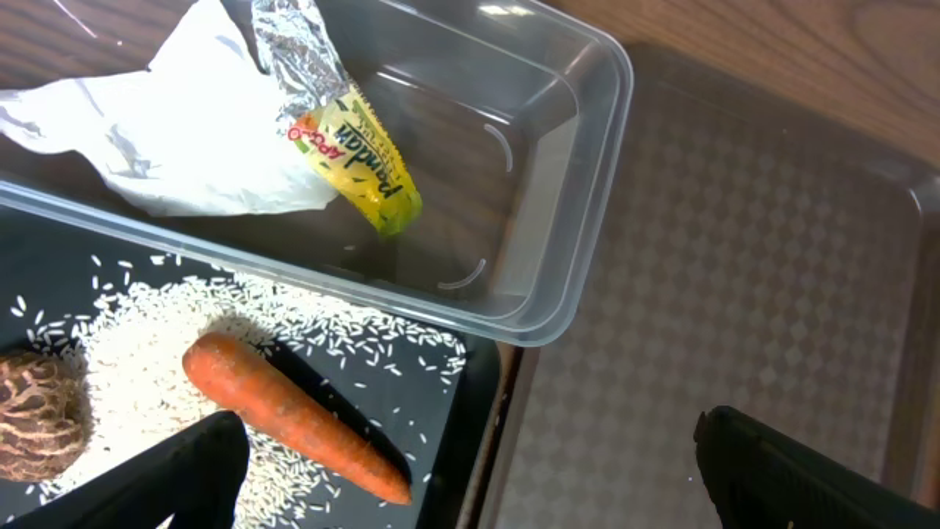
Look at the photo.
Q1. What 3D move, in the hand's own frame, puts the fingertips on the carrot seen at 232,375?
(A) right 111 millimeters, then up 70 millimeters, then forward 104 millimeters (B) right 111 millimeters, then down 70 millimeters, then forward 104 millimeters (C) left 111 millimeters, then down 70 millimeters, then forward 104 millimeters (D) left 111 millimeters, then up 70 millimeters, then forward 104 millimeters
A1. (C) left 111 millimeters, then down 70 millimeters, then forward 104 millimeters

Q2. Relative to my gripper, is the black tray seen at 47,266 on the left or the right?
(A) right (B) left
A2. (B) left

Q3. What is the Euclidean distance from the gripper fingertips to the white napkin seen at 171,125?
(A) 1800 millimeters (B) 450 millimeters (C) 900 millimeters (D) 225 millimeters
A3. (D) 225 millimeters

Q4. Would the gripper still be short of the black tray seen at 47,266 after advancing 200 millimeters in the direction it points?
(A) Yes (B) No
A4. (B) No

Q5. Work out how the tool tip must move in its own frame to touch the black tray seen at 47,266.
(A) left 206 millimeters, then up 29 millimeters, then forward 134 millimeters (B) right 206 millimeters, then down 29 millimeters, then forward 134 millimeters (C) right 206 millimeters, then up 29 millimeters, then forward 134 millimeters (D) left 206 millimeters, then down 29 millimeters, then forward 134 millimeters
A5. (D) left 206 millimeters, then down 29 millimeters, then forward 134 millimeters

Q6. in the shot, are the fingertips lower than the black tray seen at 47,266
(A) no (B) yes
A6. (B) yes

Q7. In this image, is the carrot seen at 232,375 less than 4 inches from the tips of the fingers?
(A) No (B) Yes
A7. (A) No

